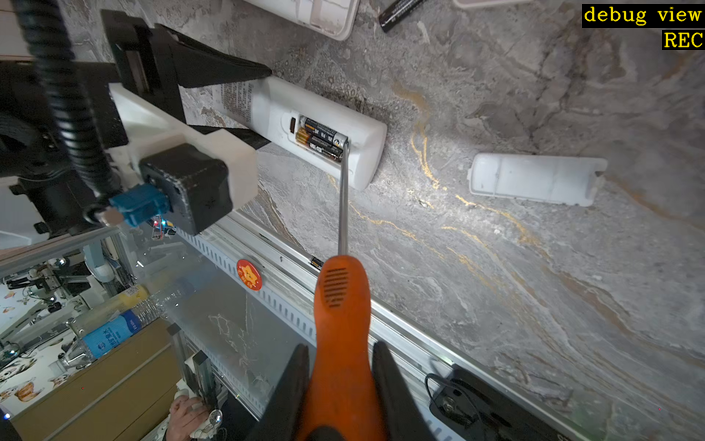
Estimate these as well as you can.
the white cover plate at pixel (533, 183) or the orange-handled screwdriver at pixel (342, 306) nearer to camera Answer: The orange-handled screwdriver.
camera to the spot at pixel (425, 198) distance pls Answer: 7.2 inches.
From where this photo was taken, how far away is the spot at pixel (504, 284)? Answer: 6.9 inches.
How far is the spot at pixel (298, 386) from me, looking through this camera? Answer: 2.8 inches.
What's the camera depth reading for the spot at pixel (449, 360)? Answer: 8.9 inches.
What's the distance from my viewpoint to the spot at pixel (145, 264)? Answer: 25.8 inches.
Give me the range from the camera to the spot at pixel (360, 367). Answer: 2.9 inches.
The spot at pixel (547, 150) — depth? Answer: 5.3 inches.
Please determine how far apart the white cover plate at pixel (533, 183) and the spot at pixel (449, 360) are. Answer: 6.5 inches.
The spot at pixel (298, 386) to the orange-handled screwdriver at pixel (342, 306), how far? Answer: 1.0 inches.
